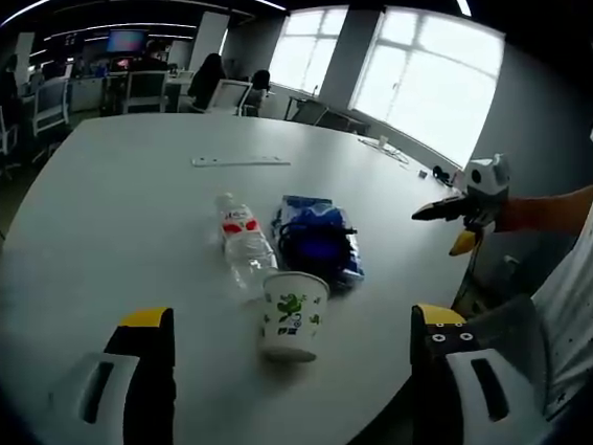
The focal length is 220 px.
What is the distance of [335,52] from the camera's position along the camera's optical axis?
260.1 cm

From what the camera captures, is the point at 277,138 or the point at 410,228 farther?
the point at 277,138

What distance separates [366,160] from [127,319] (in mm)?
1081

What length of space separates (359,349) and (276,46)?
5.184 meters

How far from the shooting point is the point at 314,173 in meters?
0.647

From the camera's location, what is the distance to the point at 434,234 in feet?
1.887

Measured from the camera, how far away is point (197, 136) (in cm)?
63.9

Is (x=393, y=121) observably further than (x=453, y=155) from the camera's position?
Yes

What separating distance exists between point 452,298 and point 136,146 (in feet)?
2.847

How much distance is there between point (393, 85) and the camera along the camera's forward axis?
2184 mm

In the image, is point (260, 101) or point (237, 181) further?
point (260, 101)

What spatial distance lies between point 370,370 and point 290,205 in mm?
326

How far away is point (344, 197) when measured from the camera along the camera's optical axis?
571 millimetres

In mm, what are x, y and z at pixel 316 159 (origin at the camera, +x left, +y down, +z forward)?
(-71, -223, 761)

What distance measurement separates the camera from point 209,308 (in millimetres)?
224

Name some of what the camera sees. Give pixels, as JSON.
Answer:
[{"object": "wall-mounted screen", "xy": [126, 40]}]

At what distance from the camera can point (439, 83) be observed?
173.0 cm

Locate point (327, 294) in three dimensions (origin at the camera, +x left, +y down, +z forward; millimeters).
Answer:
(-35, 80, 233)
